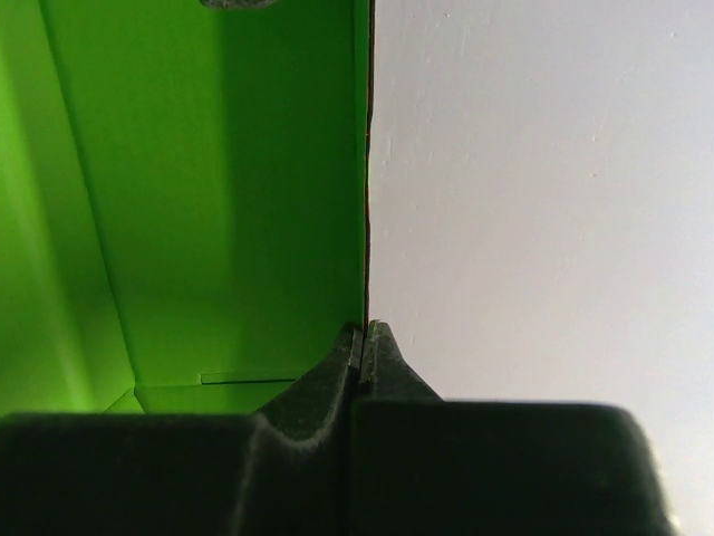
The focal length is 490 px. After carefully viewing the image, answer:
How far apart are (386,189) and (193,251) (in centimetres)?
45.9

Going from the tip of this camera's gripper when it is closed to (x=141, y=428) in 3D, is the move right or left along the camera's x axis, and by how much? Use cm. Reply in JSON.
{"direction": "left", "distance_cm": 1.7}

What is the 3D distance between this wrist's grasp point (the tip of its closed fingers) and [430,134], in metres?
0.454

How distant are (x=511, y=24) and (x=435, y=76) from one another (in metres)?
0.097

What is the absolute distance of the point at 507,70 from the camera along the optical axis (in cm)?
52.9

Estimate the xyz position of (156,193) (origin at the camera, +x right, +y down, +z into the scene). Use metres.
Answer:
(-0.055, -0.021, 0.138)

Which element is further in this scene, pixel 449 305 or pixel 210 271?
pixel 449 305

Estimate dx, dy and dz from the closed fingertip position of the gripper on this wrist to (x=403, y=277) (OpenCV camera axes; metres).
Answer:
(0.057, -0.007, 0.467)

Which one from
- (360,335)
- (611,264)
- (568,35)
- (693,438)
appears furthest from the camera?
(693,438)

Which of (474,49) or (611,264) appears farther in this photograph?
(611,264)

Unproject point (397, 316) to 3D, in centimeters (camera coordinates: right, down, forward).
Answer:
(5.4, 6.4, 63.3)

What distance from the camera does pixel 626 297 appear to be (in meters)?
0.578

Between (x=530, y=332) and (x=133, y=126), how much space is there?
56.9 centimetres

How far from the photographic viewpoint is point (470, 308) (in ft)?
2.014

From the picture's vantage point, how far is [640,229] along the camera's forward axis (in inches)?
21.76

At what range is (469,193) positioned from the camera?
0.573m

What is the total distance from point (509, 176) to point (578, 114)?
101 mm

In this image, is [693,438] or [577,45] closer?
[577,45]

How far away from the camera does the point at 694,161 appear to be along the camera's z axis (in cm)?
52.3

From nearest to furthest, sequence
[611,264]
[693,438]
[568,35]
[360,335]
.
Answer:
[360,335], [568,35], [611,264], [693,438]

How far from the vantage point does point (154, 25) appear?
12.2 cm

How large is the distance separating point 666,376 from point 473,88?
444 millimetres

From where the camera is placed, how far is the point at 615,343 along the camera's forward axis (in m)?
0.597

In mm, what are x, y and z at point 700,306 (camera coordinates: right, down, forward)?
(427, 48, 569)

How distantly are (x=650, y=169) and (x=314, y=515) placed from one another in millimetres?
602

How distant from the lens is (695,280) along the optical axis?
0.561 meters

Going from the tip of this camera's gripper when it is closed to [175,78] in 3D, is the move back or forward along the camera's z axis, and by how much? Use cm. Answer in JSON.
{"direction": "back", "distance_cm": 2.3}
